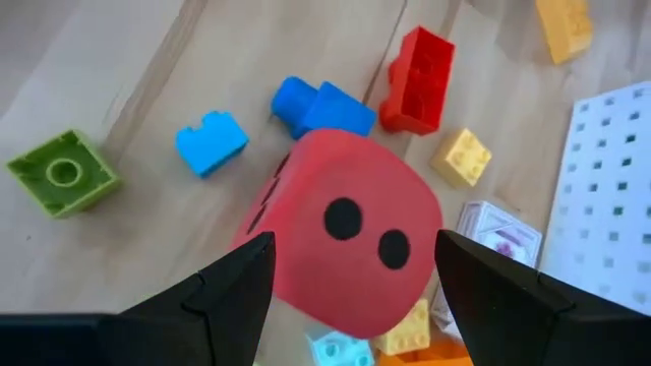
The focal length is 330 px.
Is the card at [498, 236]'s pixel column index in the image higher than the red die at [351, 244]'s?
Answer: Yes
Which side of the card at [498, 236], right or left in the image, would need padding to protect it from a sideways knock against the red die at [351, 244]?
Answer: Left
